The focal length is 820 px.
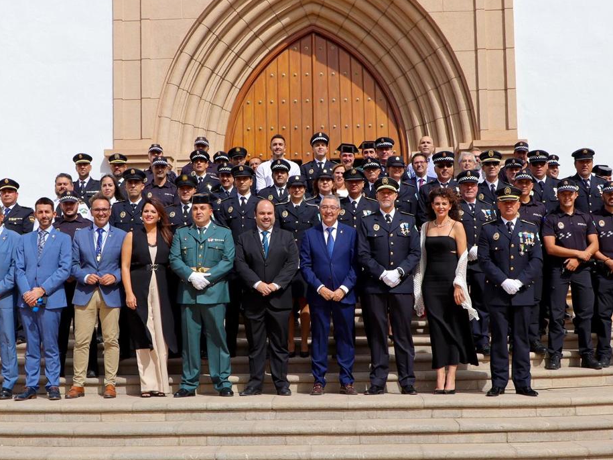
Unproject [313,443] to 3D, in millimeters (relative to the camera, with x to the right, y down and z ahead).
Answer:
(46, 1484, 5707)

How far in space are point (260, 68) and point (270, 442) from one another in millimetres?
5765

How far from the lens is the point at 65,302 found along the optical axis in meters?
6.72

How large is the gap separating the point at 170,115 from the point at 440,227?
4274mm

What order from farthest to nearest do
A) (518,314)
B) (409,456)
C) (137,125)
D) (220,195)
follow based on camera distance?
(137,125), (220,195), (518,314), (409,456)

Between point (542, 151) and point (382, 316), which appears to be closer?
point (382, 316)

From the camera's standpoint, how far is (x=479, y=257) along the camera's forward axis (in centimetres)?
661

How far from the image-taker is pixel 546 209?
752 cm

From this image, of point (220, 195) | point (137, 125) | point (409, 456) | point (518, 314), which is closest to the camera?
point (409, 456)

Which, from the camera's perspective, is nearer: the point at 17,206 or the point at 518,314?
the point at 518,314

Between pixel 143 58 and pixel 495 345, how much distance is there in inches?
217

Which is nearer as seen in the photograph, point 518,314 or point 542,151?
point 518,314

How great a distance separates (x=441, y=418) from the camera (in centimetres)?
593

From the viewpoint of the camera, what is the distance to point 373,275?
255 inches

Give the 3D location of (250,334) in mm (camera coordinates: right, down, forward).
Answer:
(-444, 831, 6545)

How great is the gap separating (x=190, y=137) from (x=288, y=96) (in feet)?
4.47

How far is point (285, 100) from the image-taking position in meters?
10.3

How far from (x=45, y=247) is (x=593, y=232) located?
459cm

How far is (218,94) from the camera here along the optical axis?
32.9 ft

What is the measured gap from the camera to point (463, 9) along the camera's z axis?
31.5 ft

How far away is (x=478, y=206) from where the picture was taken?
7.28 meters

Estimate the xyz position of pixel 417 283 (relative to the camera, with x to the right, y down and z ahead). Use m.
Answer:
(0.89, 0.43, 6.58)

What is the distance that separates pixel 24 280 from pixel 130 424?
161cm
